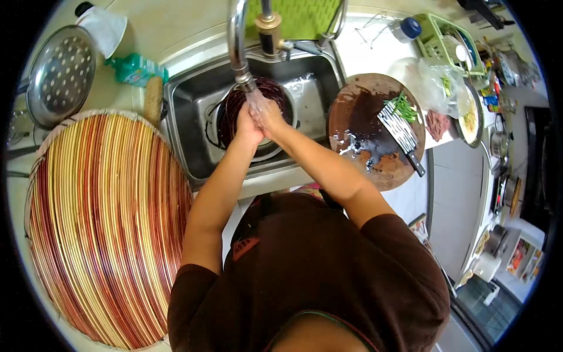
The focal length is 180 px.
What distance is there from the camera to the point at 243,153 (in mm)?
394

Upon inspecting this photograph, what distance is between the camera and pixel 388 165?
51.6cm

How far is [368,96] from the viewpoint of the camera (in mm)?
480

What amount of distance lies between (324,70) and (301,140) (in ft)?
1.497

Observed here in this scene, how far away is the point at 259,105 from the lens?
0.416 m

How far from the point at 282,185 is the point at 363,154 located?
269 millimetres

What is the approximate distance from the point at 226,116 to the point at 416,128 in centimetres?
69.9

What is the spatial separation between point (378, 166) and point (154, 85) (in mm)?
750

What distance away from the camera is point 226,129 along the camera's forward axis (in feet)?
2.107

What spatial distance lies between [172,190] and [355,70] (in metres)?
0.697

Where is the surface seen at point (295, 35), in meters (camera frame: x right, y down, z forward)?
(0.040, -0.407, 0.452)

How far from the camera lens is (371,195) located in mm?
293

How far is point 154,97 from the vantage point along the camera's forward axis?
42.2 cm

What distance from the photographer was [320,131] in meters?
0.719

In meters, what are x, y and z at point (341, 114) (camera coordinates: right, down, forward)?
(0.173, -0.149, 0.488)

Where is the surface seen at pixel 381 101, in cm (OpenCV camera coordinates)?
(31.2, -20.5, 47.9)

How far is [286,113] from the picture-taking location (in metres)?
0.659
